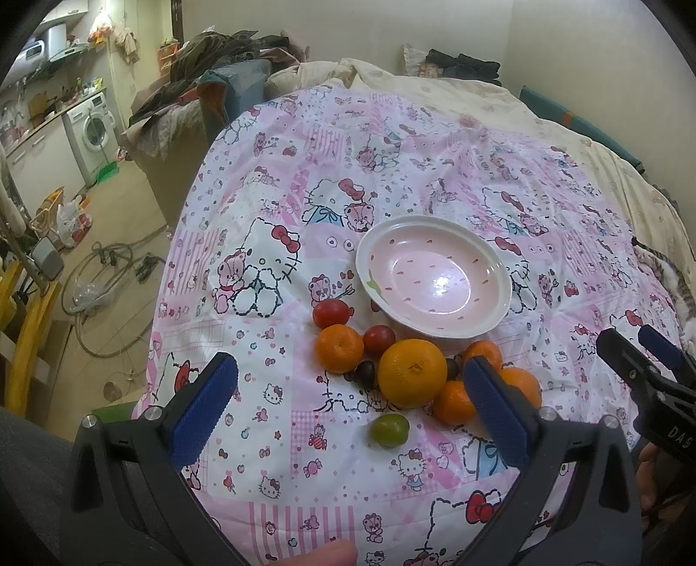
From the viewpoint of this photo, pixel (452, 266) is 34.6 cm away.
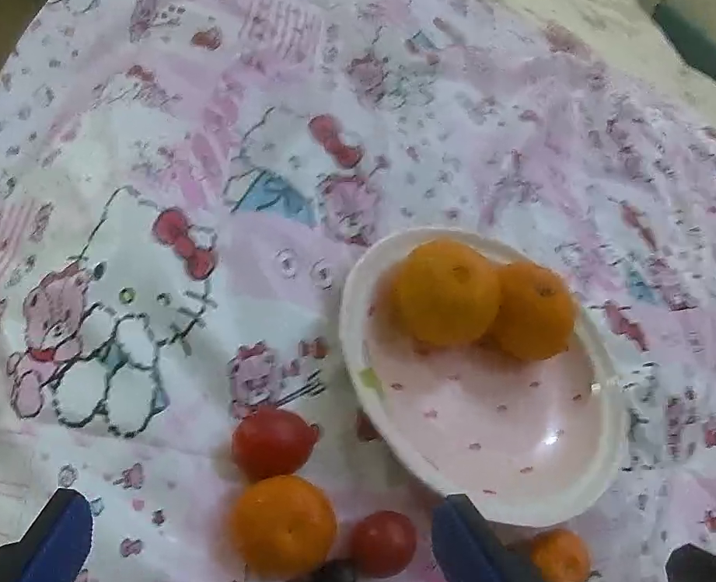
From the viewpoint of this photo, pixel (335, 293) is 27.5 cm away.
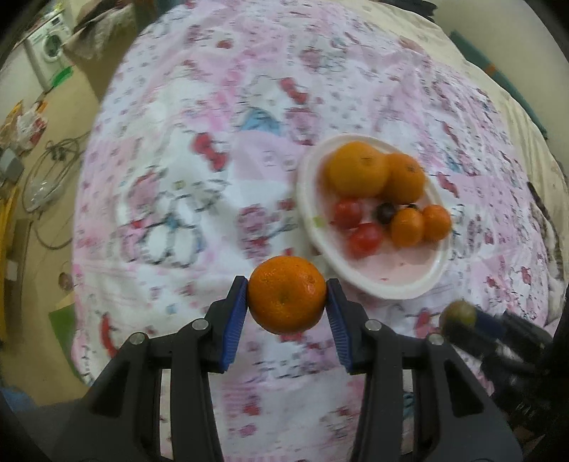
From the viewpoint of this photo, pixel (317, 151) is 21.8 cm away.
